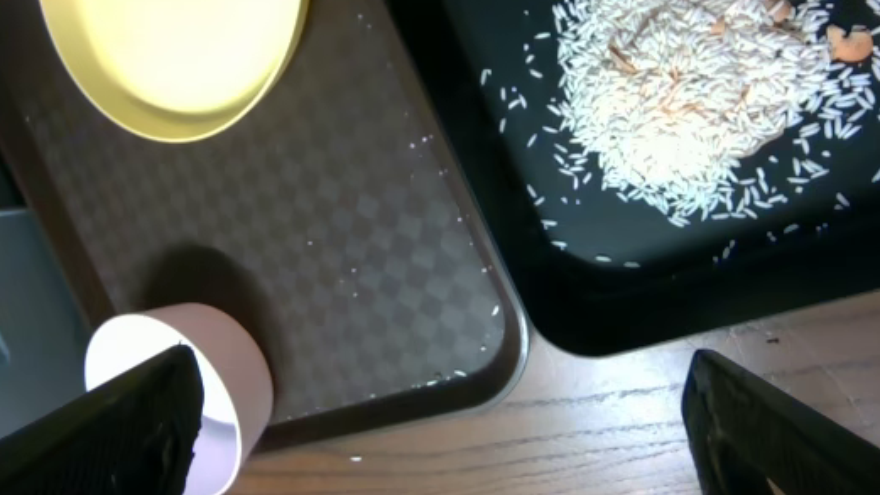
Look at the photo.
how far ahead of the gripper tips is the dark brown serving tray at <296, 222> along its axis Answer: 0.203 metres
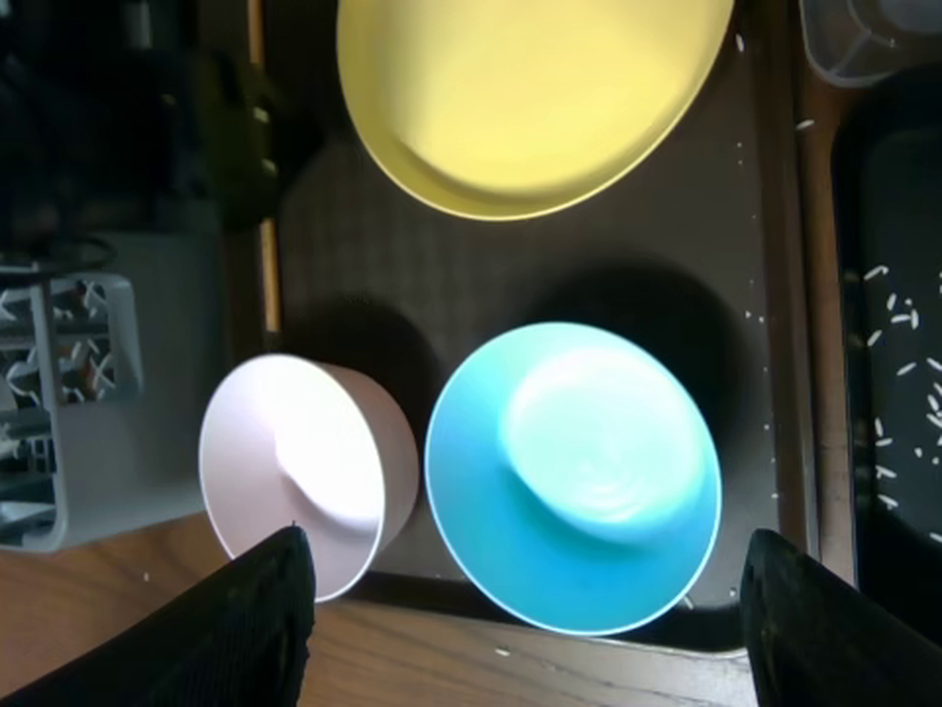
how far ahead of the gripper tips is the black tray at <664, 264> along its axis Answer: 0.186 metres
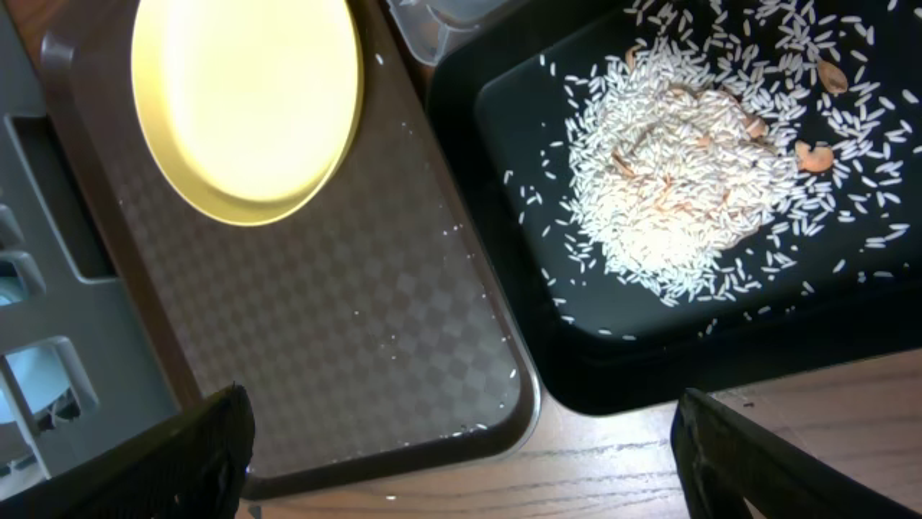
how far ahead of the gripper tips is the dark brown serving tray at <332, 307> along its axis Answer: 0.203 metres
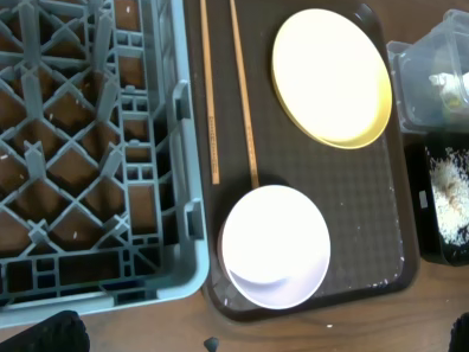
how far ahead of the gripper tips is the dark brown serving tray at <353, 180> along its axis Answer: 0.384 metres
